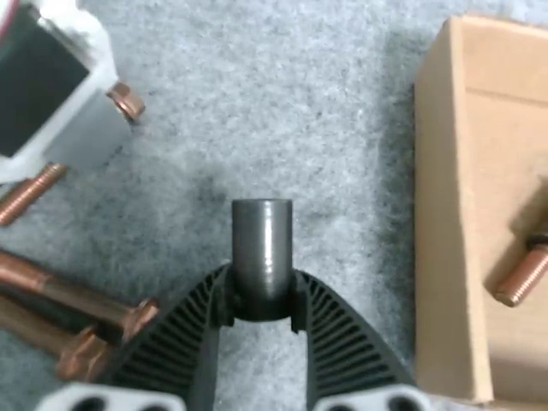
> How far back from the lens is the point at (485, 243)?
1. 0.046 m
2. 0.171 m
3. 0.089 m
2. 0.171 m
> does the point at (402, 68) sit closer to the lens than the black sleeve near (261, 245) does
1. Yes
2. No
2. No
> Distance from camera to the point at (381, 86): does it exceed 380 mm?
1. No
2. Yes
1. No
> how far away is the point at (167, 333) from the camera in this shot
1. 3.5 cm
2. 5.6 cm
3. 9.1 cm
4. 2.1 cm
3. 9.1 cm
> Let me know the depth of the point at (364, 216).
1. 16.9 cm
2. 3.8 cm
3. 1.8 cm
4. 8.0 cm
1. 16.9 cm
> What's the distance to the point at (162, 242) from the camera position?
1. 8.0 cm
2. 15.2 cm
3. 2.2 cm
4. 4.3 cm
2. 15.2 cm
